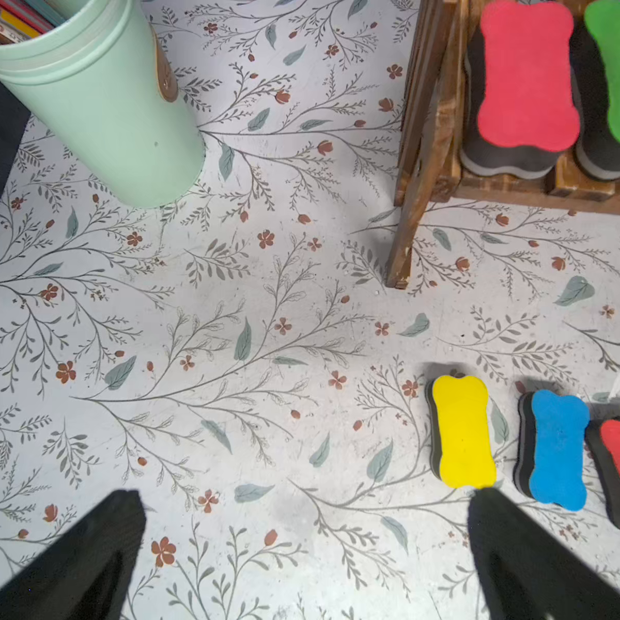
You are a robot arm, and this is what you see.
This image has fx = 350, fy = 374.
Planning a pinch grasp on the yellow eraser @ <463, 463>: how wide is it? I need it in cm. 3.7 cm
